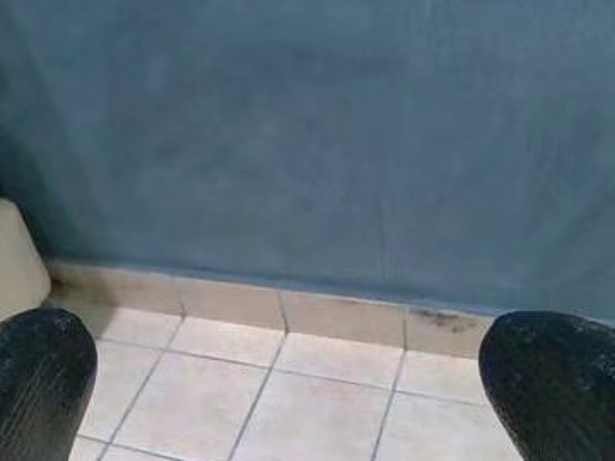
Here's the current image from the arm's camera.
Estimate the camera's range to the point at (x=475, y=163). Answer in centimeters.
Estimated at 82.4 centimeters.
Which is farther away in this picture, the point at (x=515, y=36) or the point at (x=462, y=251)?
The point at (x=462, y=251) is the farther one.
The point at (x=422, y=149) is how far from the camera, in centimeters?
It's about 83.3 centimeters away.
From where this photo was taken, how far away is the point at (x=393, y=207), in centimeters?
I'd say 89.9 centimeters.
